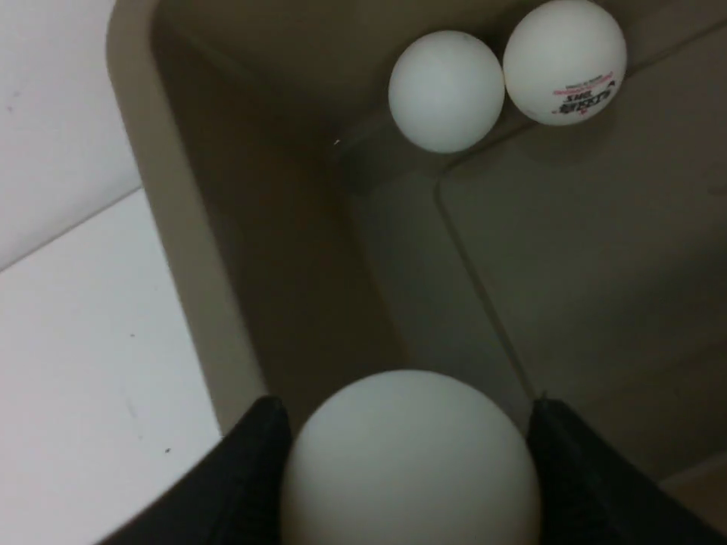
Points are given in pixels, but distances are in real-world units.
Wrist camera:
Straight-line distance, the spot at pixel (391,263) to the spot at pixel (422,503): 174 millimetres.
The vector from the table tennis ball at (412,468) to the spot at pixel (716,151) has a length of 197 millimetres.
Measured from the camera, the table tennis ball at (412,468) is 89 millimetres away.
Measured from the camera, the spot at pixel (46,386) is 285 millimetres away.
The spot at pixel (391,263) lies at roughly 257 millimetres from the camera.
The distance from the spot at pixel (46,386) to the spot at pixel (564,337) is 206 millimetres.
Of the spot at pixel (564,337) and the spot at pixel (163,85), the one in front from the camera's view is the spot at pixel (163,85).
Of the spot at pixel (422,503) and the spot at pixel (440,216), the one sitting further away is the spot at pixel (440,216).
